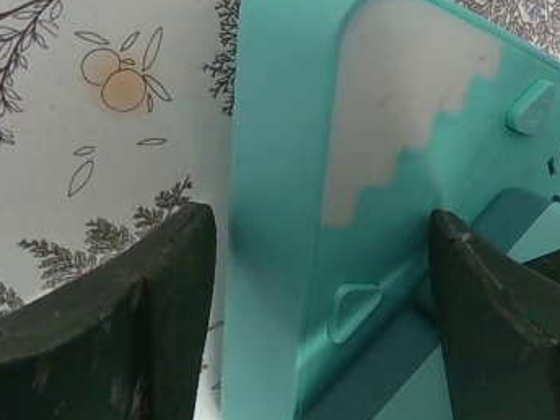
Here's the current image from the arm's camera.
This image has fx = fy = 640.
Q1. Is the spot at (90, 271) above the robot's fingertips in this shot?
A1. no

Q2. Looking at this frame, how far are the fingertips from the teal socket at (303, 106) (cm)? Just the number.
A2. 3.9

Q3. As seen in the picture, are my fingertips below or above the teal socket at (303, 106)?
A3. below

